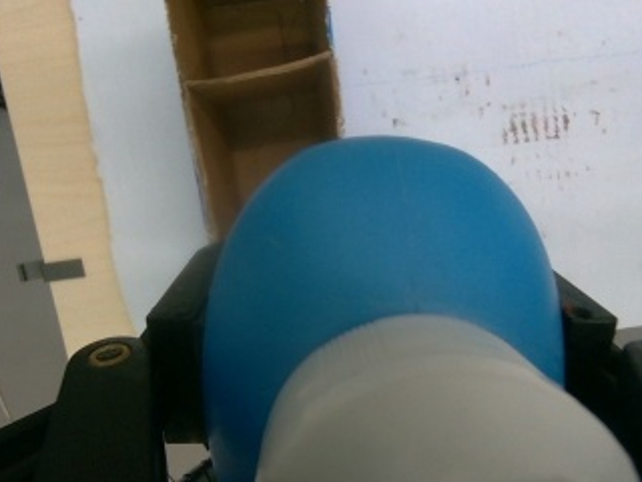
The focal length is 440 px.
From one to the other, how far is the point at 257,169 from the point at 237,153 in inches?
1.01

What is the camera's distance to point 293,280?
72 millimetres

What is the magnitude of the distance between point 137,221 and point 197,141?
0.21 meters

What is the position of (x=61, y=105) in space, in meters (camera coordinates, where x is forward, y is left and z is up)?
(0.448, 0.271, 0.141)

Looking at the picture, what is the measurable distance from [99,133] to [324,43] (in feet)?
0.90

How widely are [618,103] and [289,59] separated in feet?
1.14

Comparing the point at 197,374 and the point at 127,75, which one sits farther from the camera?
the point at 127,75

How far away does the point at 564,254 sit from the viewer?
482 mm

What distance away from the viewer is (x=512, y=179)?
465 millimetres

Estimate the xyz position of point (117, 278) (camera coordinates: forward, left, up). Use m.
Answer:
(0.479, 0.226, -0.041)

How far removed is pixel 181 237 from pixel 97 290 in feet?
0.38

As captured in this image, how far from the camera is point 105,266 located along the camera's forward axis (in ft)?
1.56

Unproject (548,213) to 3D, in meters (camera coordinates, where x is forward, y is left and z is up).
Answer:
(0.473, -0.247, 0.029)

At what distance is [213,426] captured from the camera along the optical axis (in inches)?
3.01

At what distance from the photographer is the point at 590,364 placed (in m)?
0.08

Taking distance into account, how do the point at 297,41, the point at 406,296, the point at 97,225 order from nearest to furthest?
the point at 406,296 → the point at 297,41 → the point at 97,225

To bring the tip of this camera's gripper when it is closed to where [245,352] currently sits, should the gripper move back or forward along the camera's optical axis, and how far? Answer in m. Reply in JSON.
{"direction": "back", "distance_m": 0.041}

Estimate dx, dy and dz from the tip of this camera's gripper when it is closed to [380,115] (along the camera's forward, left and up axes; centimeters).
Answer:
(33.4, -5.2, 13.6)

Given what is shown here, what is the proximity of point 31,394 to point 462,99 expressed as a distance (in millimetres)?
1356

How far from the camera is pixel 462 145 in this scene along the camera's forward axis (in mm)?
456

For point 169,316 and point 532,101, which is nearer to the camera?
point 169,316

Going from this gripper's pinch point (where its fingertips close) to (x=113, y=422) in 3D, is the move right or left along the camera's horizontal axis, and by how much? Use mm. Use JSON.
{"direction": "left", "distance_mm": 37}

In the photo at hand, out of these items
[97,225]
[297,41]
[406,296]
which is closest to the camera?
[406,296]

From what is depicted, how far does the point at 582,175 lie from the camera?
1.534ft

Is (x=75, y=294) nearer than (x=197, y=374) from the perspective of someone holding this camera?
No

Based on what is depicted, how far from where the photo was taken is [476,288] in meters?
0.07

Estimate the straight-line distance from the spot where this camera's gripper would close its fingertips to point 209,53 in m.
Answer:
0.38
